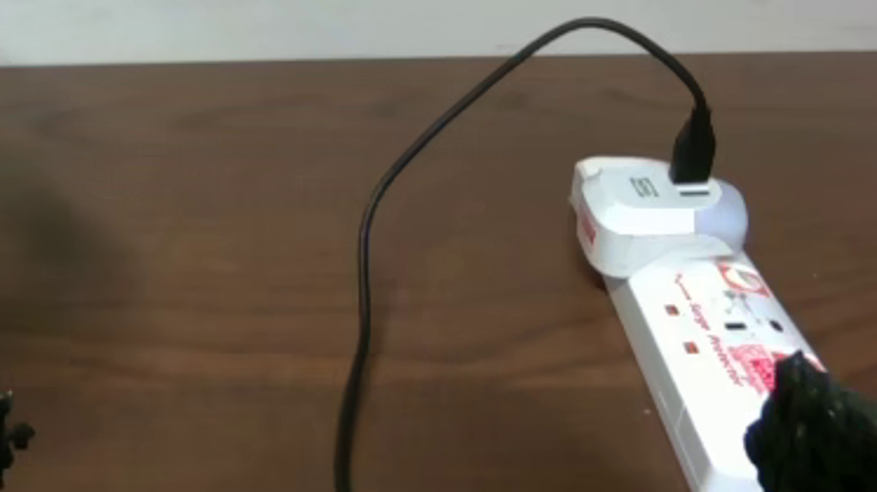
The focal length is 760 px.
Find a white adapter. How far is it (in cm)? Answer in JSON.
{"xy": [711, 331], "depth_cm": 29.9}
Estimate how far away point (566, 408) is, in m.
0.304
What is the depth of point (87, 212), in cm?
44.4
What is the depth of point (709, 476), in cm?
25.9
